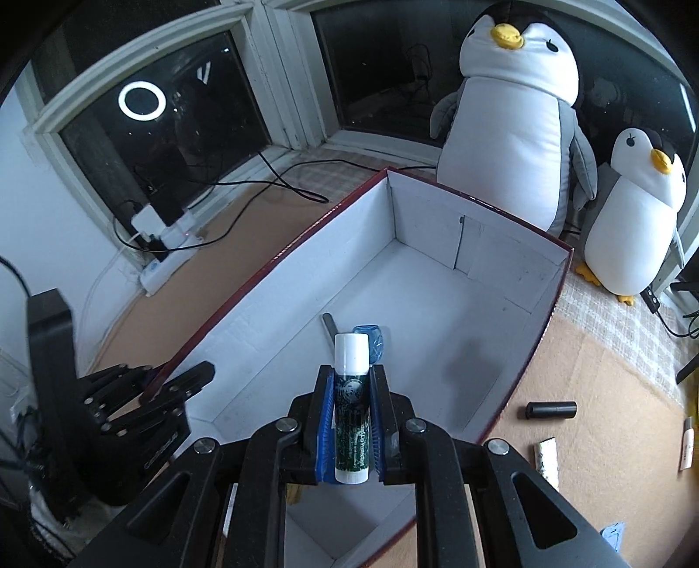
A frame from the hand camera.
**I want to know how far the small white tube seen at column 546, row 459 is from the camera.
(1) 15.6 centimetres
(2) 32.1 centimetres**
(1) 15.6 centimetres

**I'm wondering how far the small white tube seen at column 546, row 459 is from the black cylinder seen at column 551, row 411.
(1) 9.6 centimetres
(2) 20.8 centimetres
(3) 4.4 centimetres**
(3) 4.4 centimetres

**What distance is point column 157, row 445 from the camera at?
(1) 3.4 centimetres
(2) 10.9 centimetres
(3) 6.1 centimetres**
(2) 10.9 centimetres

